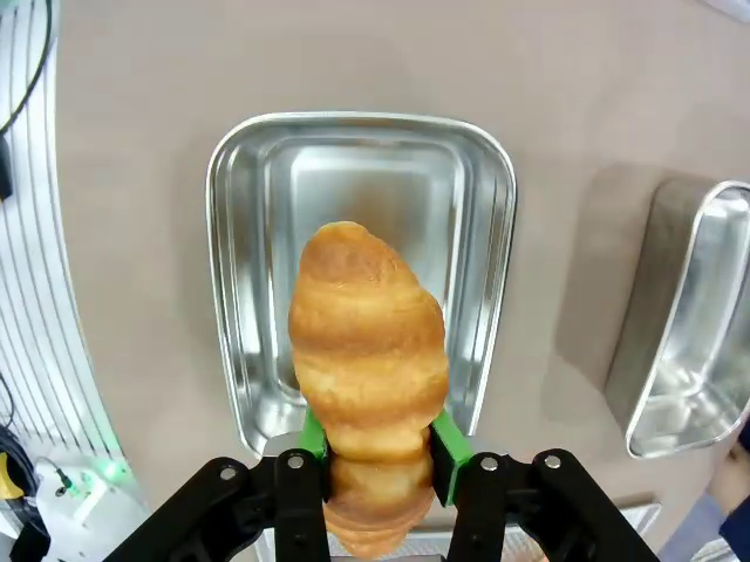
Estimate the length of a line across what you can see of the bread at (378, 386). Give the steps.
Real size ≈ 4.0 cm
Edge pixels: (304, 396), (447, 378)
Size in the image = √((447 - 304)² + (396 - 378)²) = 144 px
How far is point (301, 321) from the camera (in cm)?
11.1
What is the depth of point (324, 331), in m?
0.108
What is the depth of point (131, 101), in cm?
19.7
